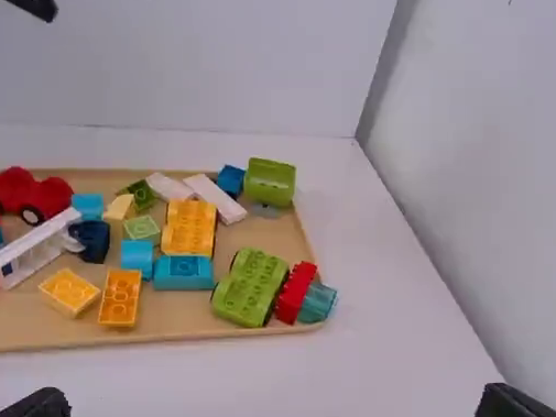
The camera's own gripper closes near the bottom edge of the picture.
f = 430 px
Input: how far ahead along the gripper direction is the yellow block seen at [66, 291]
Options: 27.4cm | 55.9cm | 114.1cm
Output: 27.4cm
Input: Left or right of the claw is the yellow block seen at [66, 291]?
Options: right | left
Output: left
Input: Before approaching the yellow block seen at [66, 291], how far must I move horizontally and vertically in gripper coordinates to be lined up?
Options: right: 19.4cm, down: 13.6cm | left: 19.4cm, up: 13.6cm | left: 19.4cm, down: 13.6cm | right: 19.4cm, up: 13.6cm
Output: left: 19.4cm, down: 13.6cm
